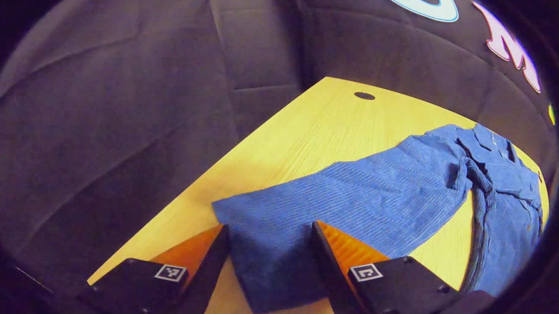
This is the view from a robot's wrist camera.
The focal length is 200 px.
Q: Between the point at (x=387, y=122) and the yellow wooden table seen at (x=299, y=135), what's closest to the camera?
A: The yellow wooden table seen at (x=299, y=135).
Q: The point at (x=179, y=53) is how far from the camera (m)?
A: 0.430 metres.
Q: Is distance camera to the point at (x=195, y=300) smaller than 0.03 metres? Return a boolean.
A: False
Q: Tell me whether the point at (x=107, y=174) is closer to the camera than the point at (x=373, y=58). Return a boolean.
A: True
